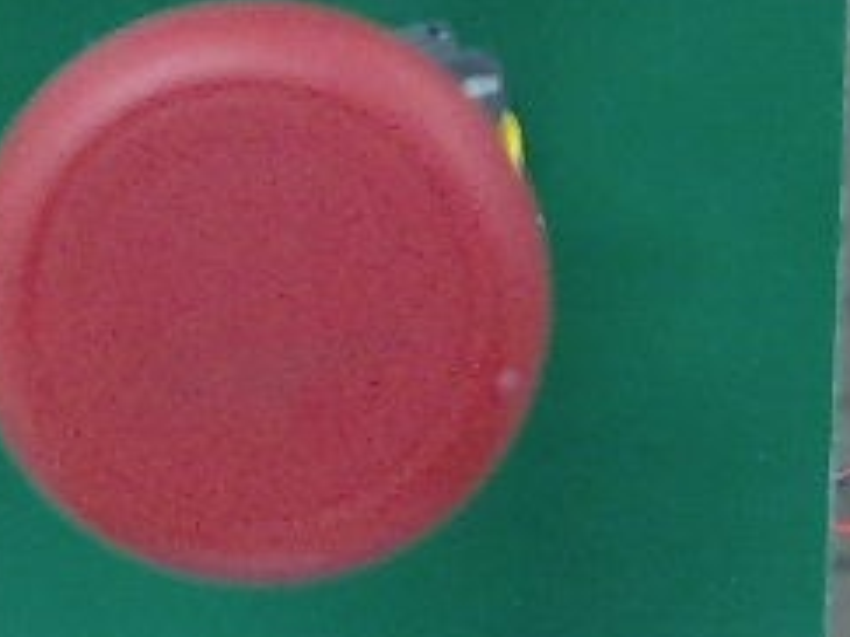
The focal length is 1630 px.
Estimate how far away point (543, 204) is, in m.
0.17
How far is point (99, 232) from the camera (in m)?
0.13
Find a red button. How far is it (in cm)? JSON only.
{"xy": [257, 250], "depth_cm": 13.3}
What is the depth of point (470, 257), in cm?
13.4
